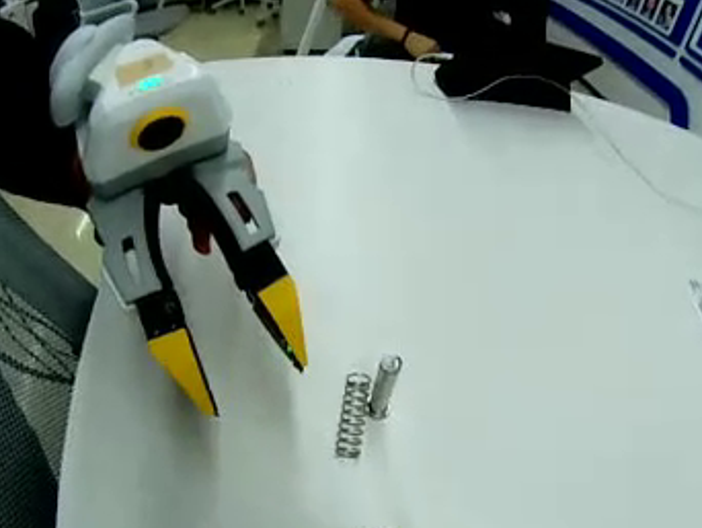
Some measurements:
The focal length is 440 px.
How far is the surface at (159,504) from where the picture was taken?
a: 10.9 cm b: 20.7 cm
b
How far is the surface at (618,101) from where the picture was taken?
a: 135.9 cm b: 251.0 cm
b
How far is the surface at (579,120) from where the picture was taken?
a: 61.5 cm b: 27.9 cm c: 41.4 cm d: 91.2 cm
a
How far is the surface at (81,428) from where the picture was taken?
a: 44.6 cm b: 23.3 cm
b
How far is the surface at (520,331) from where the picture was taken?
a: 31.1 cm b: 43.6 cm c: 61.3 cm
a
How far is the surface at (364,348) from where the picture was taken?
a: 47.2 cm b: 29.1 cm
b
